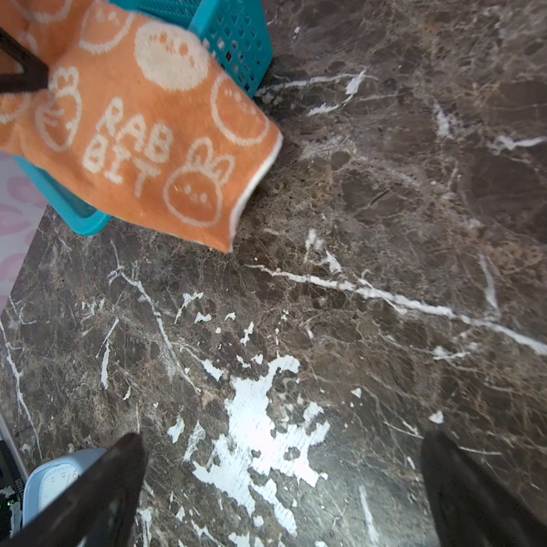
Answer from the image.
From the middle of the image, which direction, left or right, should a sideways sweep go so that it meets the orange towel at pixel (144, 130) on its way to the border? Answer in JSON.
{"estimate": "left"}

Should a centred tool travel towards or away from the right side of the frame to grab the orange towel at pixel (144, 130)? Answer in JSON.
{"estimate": "away from"}

